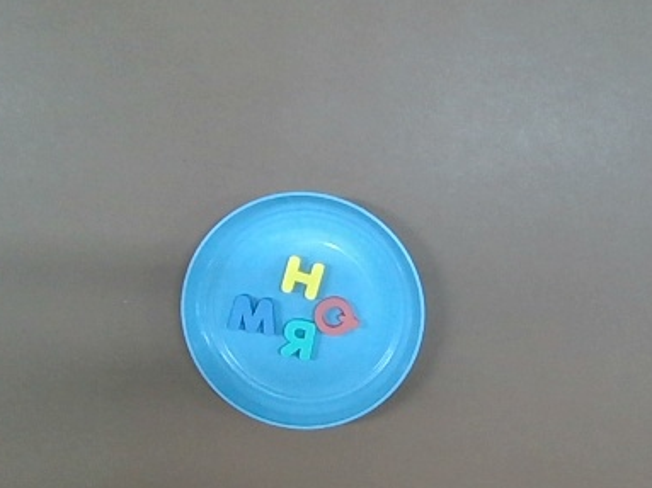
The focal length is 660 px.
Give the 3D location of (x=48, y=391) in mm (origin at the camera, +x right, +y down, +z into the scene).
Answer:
(-239, 130, 597)

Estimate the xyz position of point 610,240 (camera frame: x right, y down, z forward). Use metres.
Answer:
(0.236, -0.004, 0.526)

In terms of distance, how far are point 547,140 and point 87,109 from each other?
14.60 inches

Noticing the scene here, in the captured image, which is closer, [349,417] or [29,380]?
[349,417]

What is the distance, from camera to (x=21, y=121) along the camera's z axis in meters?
0.578

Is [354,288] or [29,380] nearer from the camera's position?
[354,288]

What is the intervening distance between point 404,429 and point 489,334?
0.369 ft

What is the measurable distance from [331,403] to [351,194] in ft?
0.579

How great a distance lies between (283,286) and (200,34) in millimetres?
209

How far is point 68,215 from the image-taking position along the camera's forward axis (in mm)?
580

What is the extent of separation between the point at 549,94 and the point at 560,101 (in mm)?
11

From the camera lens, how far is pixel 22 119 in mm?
577

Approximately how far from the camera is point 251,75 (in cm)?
55.1

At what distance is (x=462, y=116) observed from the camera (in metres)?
0.533

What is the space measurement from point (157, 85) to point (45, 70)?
9.0 centimetres

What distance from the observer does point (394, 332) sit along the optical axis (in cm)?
55.0

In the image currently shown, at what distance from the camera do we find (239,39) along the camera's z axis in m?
0.550

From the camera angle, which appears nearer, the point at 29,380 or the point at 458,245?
the point at 458,245

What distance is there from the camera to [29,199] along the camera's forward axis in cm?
58.3

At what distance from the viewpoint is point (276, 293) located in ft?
1.837

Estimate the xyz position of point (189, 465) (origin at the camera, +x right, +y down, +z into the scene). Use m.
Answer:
(-0.120, 0.197, 0.588)
